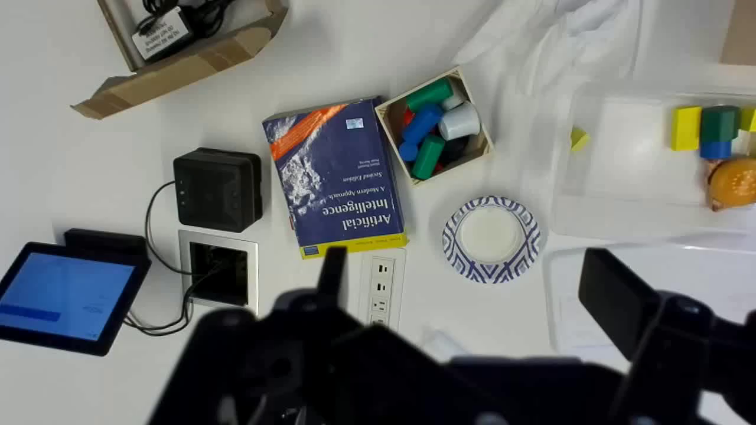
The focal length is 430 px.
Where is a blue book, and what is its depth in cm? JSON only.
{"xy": [339, 176], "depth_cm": 68.0}
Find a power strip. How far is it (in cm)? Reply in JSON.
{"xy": [380, 290], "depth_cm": 78.7}
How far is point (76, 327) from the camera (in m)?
0.746
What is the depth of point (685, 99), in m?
0.612
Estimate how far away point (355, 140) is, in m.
0.656
